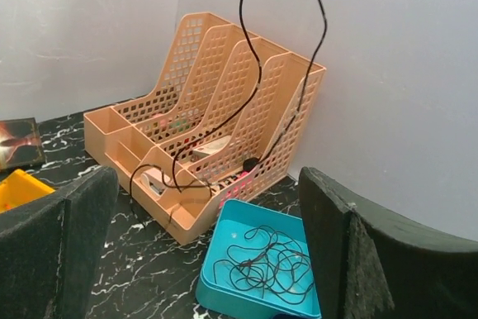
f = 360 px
gripper advance to level with the teal plastic tray located at (253, 305): 2.1in
required lateral move for the teal plastic tray located at (253, 305): Right
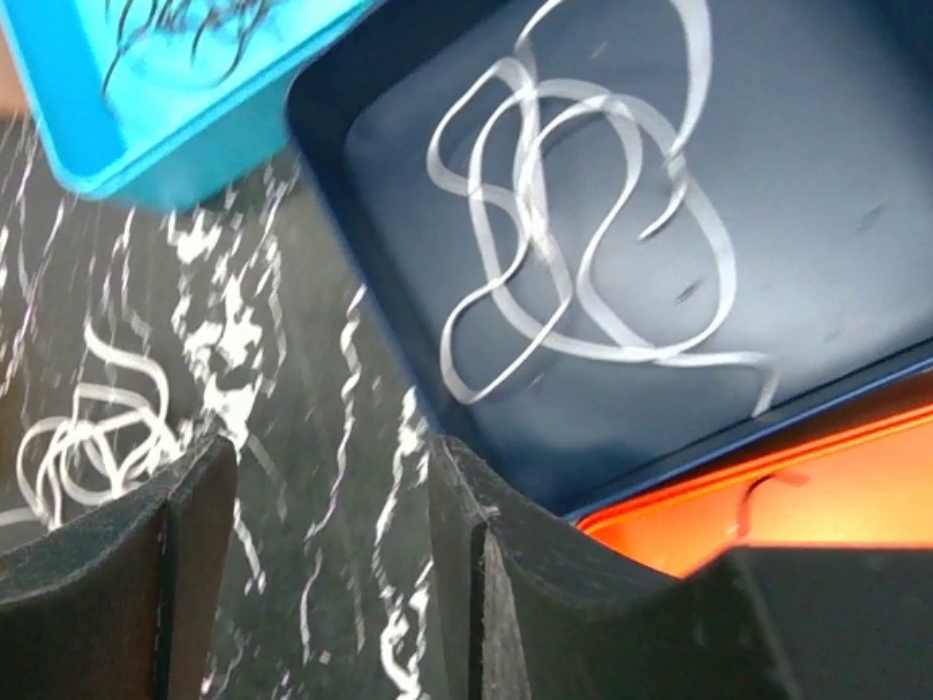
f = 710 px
gripper advance to level with the navy tray located at (870, 145): 4.7in
required lateral move for the orange tray located at (914, 469): Right
